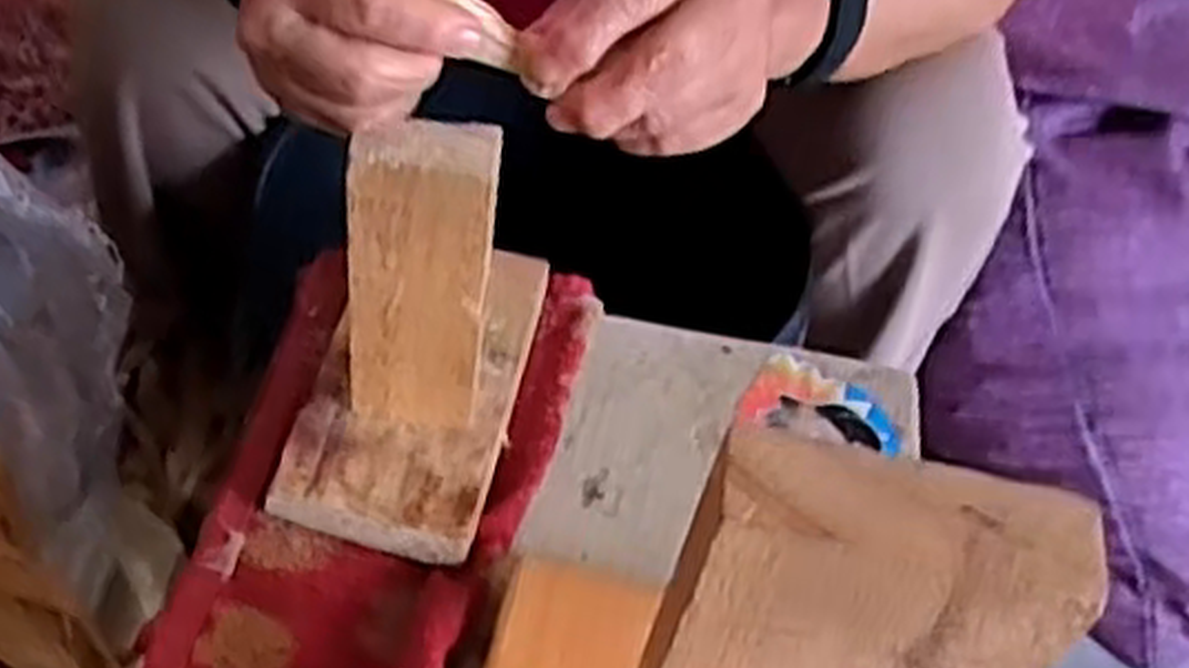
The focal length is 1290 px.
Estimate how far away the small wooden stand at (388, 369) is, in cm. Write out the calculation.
Edge pixels: (476, 123), (374, 550)
Physical size ≈ 14.6 cm
Apparent size = √((476 − 374)² + (550 − 123)²) = 439 px
Distance from the camera = focal length × physical size ÷ apparent size = 1290 × 14.6 ÷ 439 = 42.9 cm
